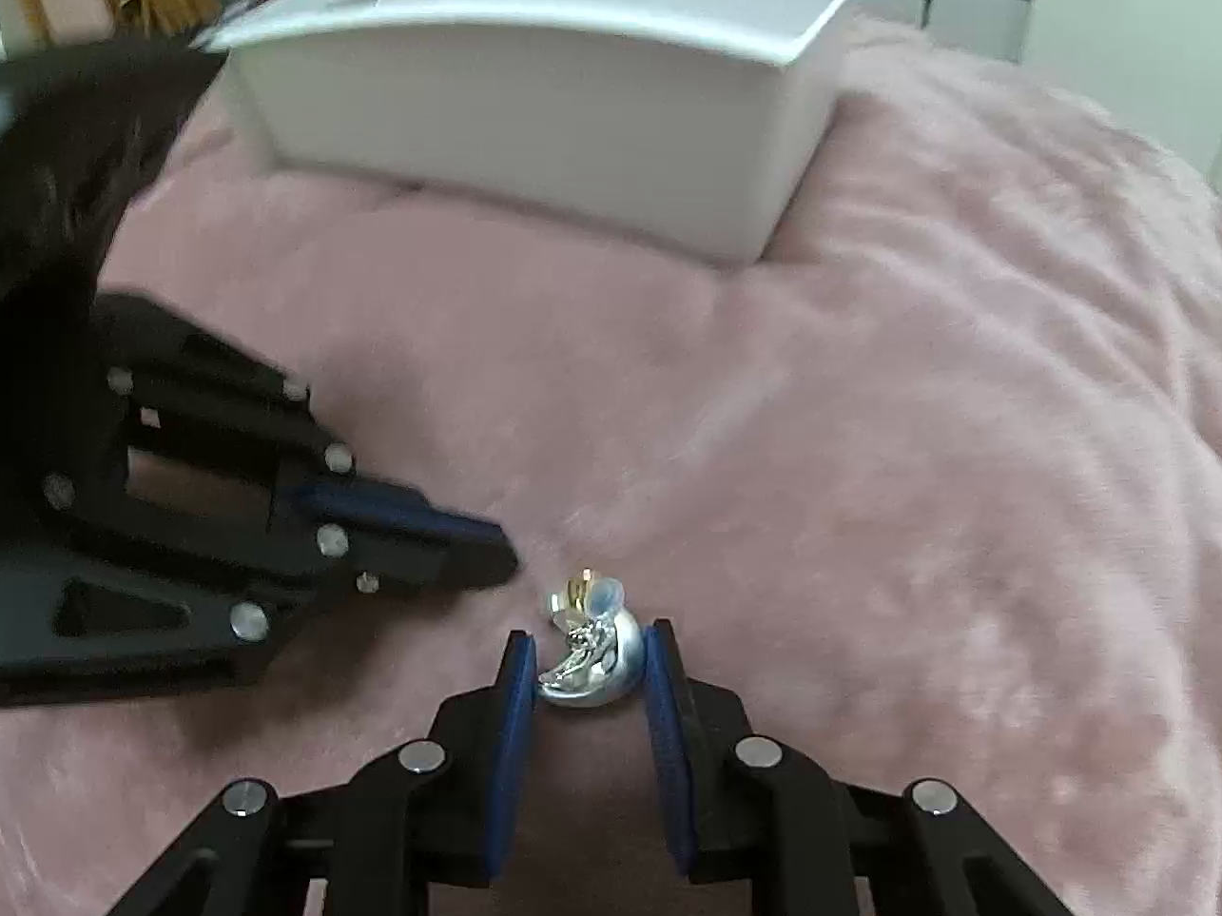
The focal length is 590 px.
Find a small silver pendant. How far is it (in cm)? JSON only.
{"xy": [599, 671], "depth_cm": 11.5}
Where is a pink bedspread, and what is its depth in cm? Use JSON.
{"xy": [984, 482], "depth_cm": 13.5}
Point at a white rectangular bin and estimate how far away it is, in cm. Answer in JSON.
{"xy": [636, 78], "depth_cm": 15.0}
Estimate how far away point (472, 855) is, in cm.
6.4
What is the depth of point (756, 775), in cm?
7.2
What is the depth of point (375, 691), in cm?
13.7
